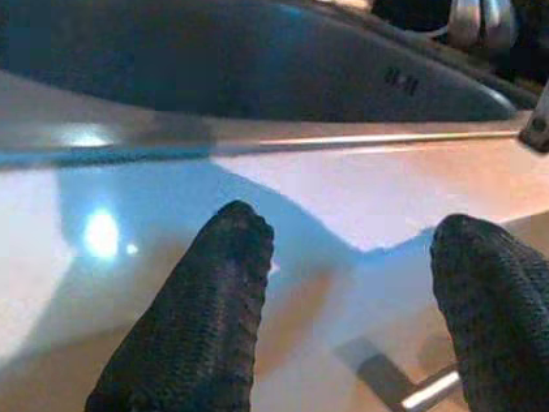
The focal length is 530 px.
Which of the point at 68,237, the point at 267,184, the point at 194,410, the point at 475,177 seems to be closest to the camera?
the point at 194,410

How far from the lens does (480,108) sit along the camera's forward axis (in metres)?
0.514

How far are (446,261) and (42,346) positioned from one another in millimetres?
79

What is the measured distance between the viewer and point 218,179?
0.176 metres

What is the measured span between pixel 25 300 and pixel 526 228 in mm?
199

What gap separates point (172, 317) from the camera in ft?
0.231

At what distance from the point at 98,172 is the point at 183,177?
0.083 feet

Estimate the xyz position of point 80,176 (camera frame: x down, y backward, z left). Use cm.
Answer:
(-0.8, -15.5, 5.6)

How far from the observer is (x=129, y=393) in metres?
0.062

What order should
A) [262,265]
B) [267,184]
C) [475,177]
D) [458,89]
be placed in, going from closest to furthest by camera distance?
[262,265] < [267,184] < [475,177] < [458,89]

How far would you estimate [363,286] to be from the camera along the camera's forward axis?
0.532ft

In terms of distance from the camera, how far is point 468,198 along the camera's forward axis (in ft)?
0.710

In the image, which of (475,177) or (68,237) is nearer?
(68,237)

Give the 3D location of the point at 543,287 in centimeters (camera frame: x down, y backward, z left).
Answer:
(1.1, -7.0, -3.7)

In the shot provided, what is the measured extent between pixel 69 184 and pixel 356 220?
0.292 feet

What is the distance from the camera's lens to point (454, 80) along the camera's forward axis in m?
0.547

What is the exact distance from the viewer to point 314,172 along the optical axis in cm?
20.2

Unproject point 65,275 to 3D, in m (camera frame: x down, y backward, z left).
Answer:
(0.016, -0.121, 0.047)

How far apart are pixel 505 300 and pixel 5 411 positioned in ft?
0.316

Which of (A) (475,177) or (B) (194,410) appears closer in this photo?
(B) (194,410)

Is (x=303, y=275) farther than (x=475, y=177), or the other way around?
(x=475, y=177)

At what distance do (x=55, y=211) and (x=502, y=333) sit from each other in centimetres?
11.1

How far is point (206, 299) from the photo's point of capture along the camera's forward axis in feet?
0.240
